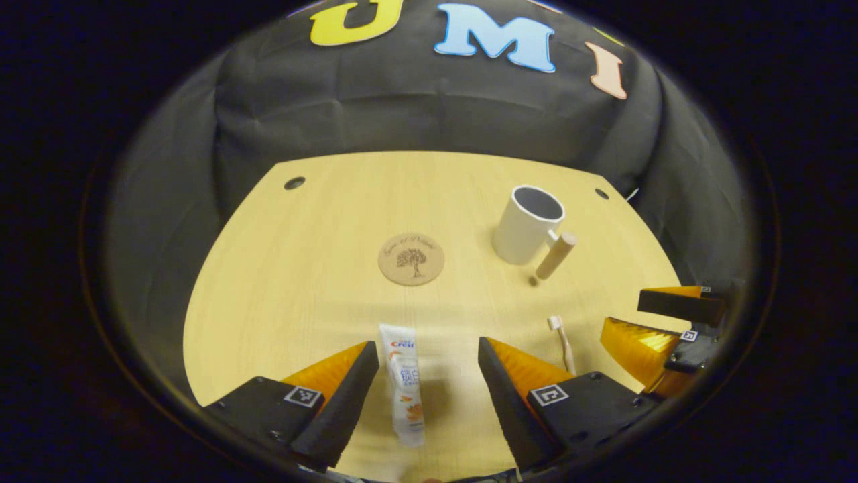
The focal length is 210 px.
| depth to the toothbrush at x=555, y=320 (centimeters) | 24.4 |
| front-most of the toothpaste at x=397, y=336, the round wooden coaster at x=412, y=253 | toothpaste |
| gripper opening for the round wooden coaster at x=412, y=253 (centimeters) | 9.6 |
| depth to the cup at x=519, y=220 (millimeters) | 258 |
